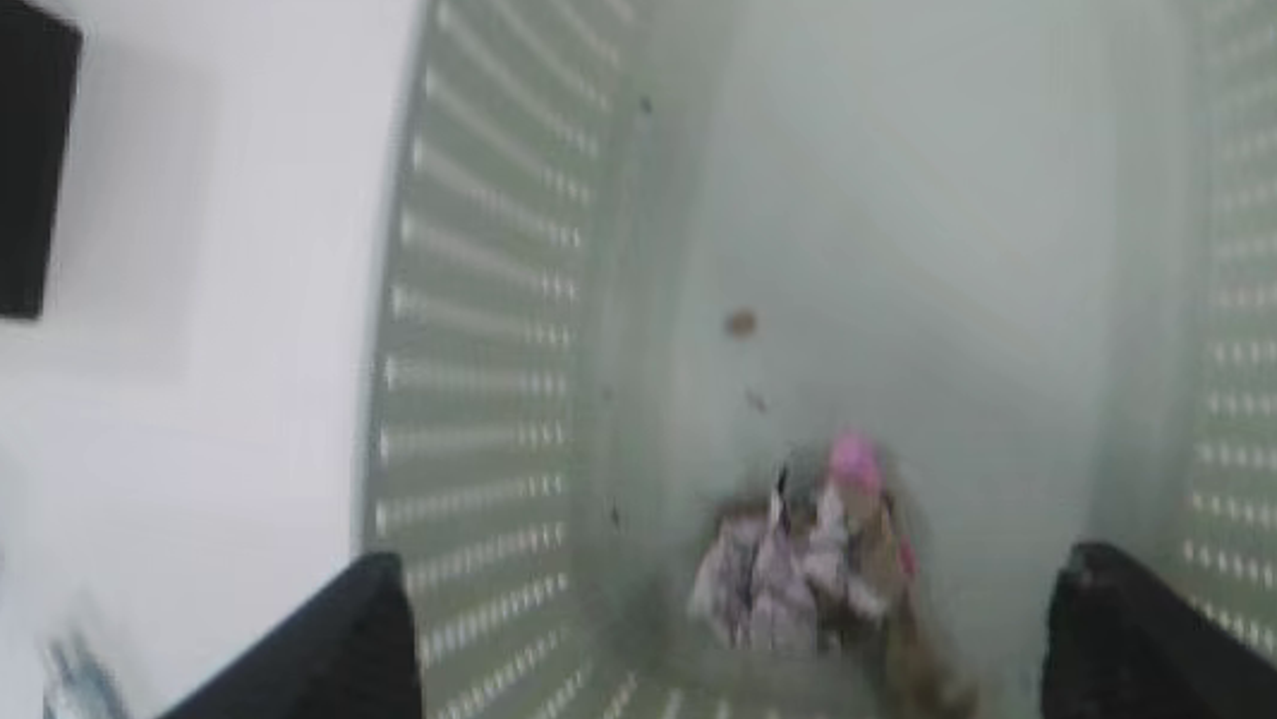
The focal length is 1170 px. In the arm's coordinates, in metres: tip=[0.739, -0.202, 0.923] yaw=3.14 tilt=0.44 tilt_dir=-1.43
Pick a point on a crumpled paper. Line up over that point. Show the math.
Crumpled paper: pixel (806, 564)
Spot straight below the gripper: (756, 463)
Offset right in the image ≈ 0.010 m
Offset up in the image ≈ -0.019 m
Image right, in the arm's axes = (cos(yaw), sin(yaw)) = (cos(3.14), sin(3.14)) = (-1.000, 0.002)
Image up, in the arm's axes = (-sin(yaw), cos(yaw)) = (-0.002, -1.000)
Move = offset right * image right + offset up * image up = 0.010 * (-1.000, 0.002) + (-0.019) * (-0.002, -1.000) = (-0.010, 0.019) m
New position = tip + move = (0.739, -0.202) + (-0.010, 0.019) = (0.729, -0.183) m
Length of the move = sqrt((-0.010)^2 + 0.019^2) = 0.021 m
Lined up before moving (within 0.02 m)? 0.021 >= 0.02, so no
